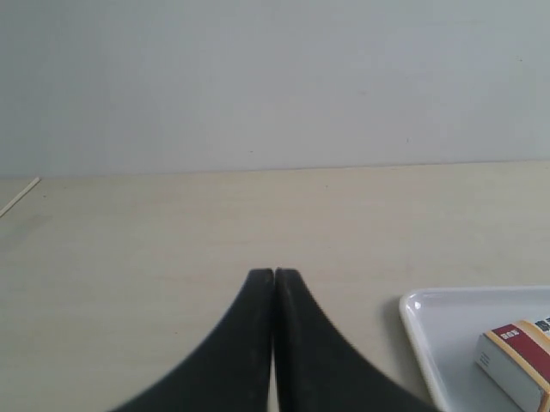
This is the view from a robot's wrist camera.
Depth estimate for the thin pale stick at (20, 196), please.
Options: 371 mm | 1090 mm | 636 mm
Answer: 636 mm
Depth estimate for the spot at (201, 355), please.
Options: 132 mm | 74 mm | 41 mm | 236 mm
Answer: 74 mm
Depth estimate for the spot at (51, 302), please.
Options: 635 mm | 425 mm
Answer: 425 mm
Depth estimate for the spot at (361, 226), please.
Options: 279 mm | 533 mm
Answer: 533 mm
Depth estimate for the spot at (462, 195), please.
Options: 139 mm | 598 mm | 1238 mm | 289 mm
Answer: 598 mm
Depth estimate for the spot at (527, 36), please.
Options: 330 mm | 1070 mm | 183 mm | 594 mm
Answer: 594 mm
